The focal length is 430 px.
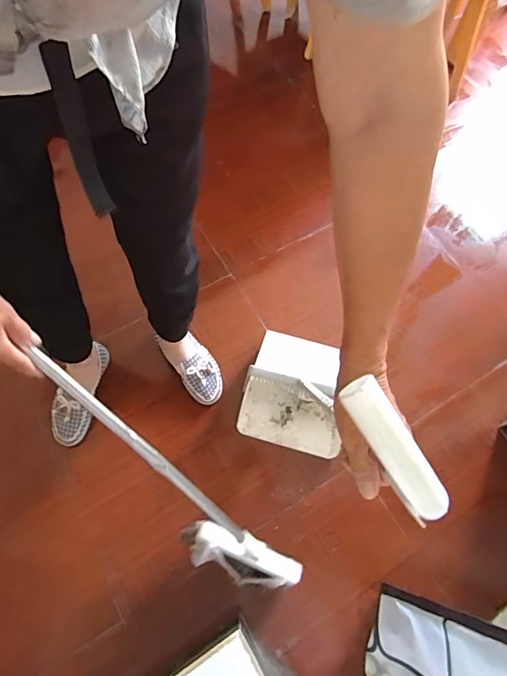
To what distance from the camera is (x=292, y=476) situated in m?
1.02

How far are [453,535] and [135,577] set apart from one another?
2.325ft

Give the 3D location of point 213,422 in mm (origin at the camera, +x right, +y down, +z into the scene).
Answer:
(-103, 214, 1083)

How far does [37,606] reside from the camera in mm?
909

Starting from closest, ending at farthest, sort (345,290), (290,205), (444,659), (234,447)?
(345,290)
(444,659)
(234,447)
(290,205)

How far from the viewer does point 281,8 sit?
1.73 m

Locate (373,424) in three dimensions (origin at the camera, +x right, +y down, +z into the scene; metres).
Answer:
(0.070, 0.051, 0.250)

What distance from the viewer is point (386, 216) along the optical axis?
32.2cm

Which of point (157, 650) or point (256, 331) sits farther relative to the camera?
point (256, 331)

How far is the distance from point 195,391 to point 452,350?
0.69 metres

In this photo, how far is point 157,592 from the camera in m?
0.93

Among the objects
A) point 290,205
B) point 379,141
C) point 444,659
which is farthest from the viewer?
point 290,205

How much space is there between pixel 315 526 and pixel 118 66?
3.042 ft

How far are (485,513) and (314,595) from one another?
490 millimetres

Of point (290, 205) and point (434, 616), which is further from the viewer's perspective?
point (290, 205)

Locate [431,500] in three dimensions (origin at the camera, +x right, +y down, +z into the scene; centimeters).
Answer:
(11.0, 10.0, 26.4)

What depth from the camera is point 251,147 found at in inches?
73.30

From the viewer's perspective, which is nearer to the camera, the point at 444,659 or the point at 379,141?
the point at 379,141

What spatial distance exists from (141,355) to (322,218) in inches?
27.62

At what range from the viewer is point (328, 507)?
0.98m

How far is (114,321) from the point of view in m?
1.14

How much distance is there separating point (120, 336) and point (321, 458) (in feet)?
1.98

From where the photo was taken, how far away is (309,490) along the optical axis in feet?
3.28
